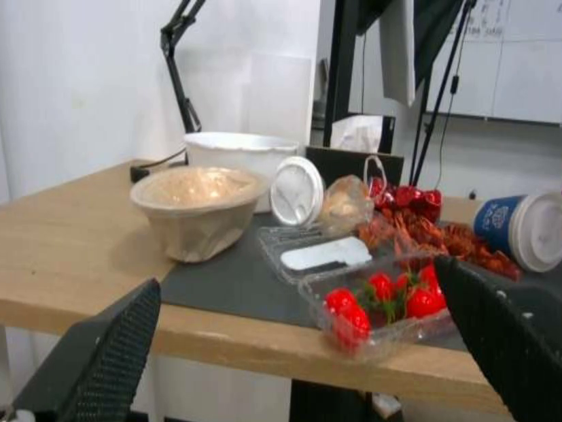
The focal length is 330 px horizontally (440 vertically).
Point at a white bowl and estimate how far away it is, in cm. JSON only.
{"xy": [198, 208], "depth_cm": 33.1}
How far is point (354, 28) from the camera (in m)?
0.937
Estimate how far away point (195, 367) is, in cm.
106.2
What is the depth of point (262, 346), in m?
0.274
